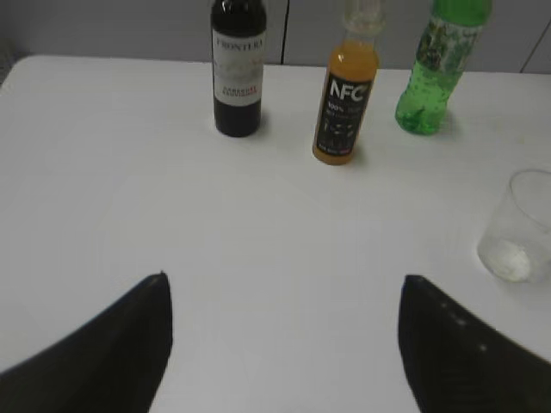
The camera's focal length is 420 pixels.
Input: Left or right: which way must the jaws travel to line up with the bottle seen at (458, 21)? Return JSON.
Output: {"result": "right"}
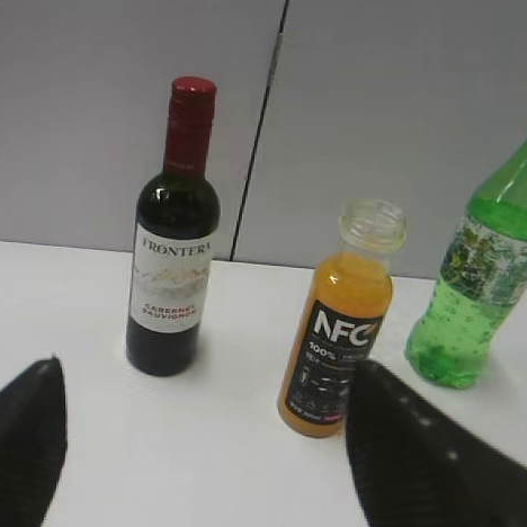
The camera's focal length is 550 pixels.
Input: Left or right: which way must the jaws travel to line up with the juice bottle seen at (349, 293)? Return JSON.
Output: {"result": "right"}
